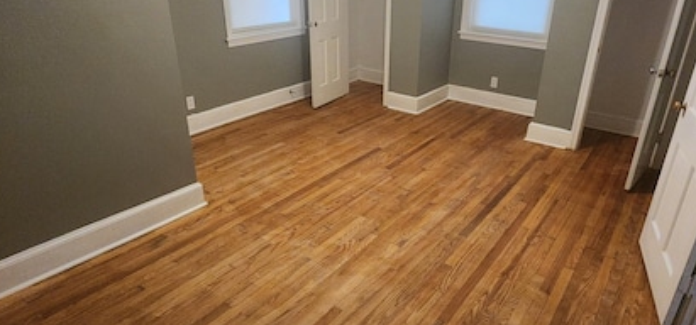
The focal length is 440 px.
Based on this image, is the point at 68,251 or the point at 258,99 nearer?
the point at 68,251

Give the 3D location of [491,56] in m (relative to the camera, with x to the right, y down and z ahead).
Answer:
(1.51, -1.10, 4.45)

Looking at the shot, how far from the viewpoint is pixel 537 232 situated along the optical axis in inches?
98.5

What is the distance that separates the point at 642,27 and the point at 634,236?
79.7 inches

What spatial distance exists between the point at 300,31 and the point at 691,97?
3.54 meters

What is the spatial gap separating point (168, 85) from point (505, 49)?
327 centimetres

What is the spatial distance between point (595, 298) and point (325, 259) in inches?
52.1

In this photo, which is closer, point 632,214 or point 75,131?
point 75,131

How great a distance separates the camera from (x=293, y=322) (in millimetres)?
1929

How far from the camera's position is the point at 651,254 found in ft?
6.98

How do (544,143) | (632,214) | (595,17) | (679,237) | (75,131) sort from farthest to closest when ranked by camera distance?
(544,143)
(595,17)
(632,214)
(75,131)
(679,237)

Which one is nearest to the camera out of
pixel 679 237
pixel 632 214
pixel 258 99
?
pixel 679 237

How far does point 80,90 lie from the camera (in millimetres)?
2109

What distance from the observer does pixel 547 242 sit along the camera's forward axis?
7.89 ft

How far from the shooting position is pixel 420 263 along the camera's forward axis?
2.27 meters

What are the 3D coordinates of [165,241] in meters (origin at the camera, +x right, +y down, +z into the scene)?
(-0.98, 0.43, 2.49)

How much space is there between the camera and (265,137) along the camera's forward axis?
12.7 ft

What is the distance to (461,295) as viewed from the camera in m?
2.05

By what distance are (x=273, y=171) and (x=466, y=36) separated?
260cm

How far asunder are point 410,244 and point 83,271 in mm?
1641

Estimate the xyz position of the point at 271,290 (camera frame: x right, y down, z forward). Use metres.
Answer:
(-0.35, 0.60, 2.12)

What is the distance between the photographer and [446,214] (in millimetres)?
2711

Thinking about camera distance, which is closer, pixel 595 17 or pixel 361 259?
pixel 361 259
